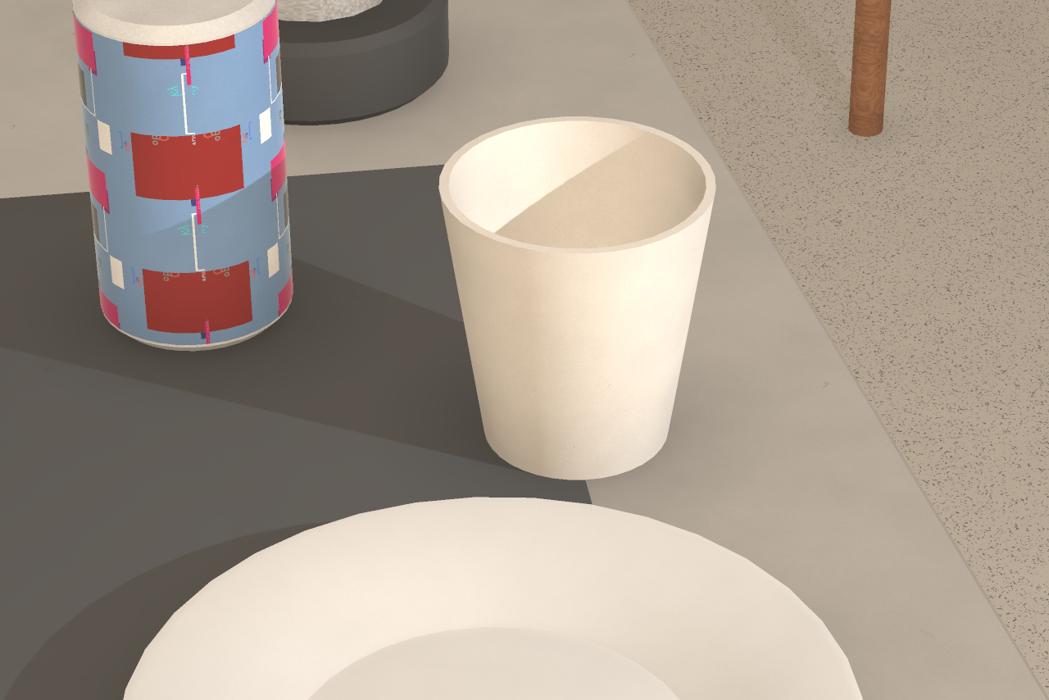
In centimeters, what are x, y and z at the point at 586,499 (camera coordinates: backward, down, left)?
(-95.2, 4.7, -1.9)

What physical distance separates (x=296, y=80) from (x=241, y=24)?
179 mm

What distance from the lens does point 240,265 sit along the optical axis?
100.9cm

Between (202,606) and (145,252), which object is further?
(145,252)

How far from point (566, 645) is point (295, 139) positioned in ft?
1.080

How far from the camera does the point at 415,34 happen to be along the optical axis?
115.7 centimetres

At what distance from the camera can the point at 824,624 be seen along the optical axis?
2.845ft

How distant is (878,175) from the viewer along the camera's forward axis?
94.86 inches

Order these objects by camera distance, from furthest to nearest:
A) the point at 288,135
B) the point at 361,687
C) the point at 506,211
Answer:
the point at 288,135 → the point at 506,211 → the point at 361,687

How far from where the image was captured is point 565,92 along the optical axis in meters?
1.182

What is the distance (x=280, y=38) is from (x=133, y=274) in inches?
6.62

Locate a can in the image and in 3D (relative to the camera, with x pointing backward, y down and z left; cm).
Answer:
[186, 167], at (-98.3, -5.9, 10.9)

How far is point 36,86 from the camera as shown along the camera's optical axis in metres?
1.188

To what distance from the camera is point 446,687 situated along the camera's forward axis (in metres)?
0.868

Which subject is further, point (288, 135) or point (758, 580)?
point (288, 135)

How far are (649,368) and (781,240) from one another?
1.397 metres

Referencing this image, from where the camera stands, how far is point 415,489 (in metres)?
0.957

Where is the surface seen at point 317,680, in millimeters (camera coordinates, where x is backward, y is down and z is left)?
(-870, 95, 59)
